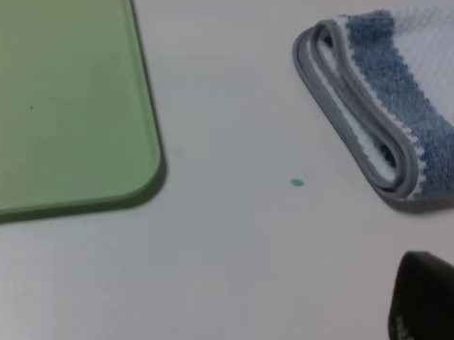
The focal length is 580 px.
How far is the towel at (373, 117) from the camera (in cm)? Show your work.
Actual size ≈ 13.0 cm
Edge pixels: (373, 11), (373, 187)
Size in pixels = 187 - 11 = 176 px
Depth = focal length × actual size / size in pixels = 580 × 13.0 / 176 = 42.8 cm
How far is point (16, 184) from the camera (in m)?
0.386
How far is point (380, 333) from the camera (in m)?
0.352
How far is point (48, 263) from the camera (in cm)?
36.3
